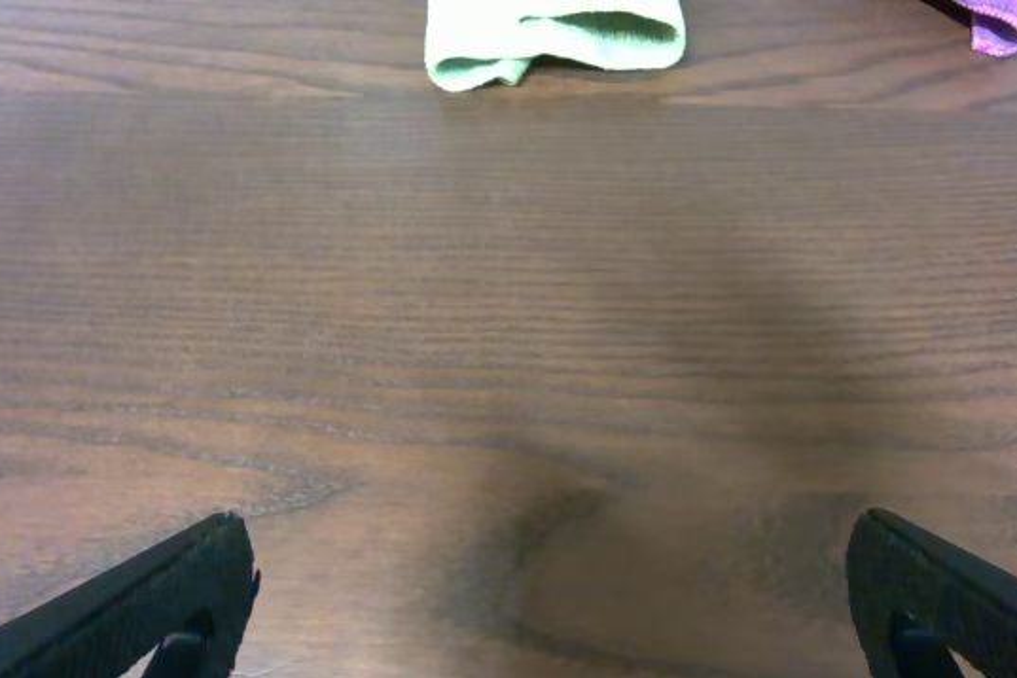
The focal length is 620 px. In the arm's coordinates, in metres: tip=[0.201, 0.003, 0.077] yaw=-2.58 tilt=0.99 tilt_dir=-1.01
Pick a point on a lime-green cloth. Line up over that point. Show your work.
Lime-green cloth: at (489, 35)
Going straight down, the gripper lands at: (539, 633)
Offset right in the image ≈ -0.024 m
Offset up in the image ≈ 0.240 m
Image right, in the arm's axes = (cos(yaw), sin(yaw)) = (cos(-2.58), sin(-2.58)) = (-0.846, -0.533)
Image up, in the arm's axes = (-sin(yaw), cos(yaw)) = (0.533, -0.846)
Move = offset right · image right + offset up · image up = -0.024 · (-0.846, -0.533) + 0.240 · (0.533, -0.846) = (0.148, -0.190) m
Target = tip + move = (0.201, 0.003) + (0.148, -0.190) = (0.349, -0.187) m
Distance to move = √(0.148² + (-0.190)²) = 0.241 m
Lined up to begin with (within 0.02 m)? 0.241 ≥ 0.02, so no
